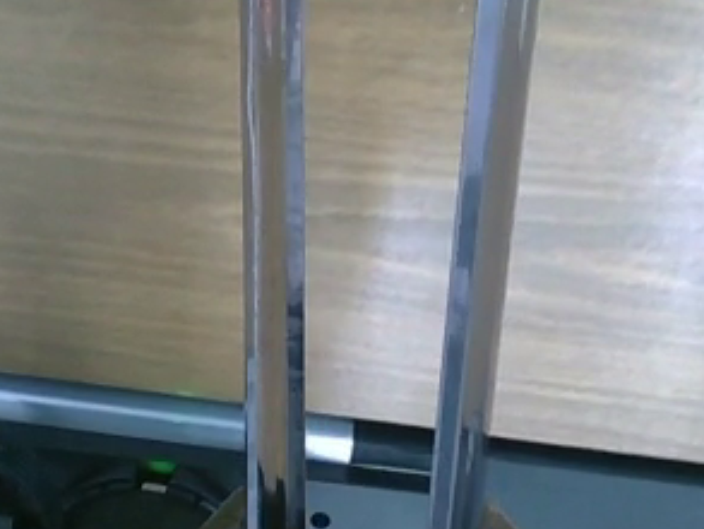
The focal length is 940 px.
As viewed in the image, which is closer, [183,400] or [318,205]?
[318,205]

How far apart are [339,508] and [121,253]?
0.333ft

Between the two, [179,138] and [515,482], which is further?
[515,482]

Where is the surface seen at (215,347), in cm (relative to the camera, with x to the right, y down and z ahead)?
(-4.0, 2.4, 27.3)

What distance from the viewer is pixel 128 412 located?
280mm

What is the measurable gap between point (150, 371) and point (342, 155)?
0.282 feet

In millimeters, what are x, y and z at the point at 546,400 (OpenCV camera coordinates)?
(58, 41, 276)

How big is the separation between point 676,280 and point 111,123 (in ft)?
0.519

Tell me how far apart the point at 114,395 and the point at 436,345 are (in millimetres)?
98

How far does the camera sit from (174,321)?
0.270m

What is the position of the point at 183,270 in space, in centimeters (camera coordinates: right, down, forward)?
(-4.7, 0.2, 26.4)

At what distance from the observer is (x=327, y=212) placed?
258 mm

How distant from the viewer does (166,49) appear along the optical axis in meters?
0.244

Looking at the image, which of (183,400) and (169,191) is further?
(183,400)

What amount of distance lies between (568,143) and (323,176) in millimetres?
65

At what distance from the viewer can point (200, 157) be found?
0.253 m

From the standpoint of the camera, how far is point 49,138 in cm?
25.3

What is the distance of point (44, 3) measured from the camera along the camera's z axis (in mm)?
241

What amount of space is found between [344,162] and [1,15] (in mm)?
92

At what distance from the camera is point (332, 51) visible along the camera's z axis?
243 mm

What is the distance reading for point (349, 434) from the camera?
0.929ft
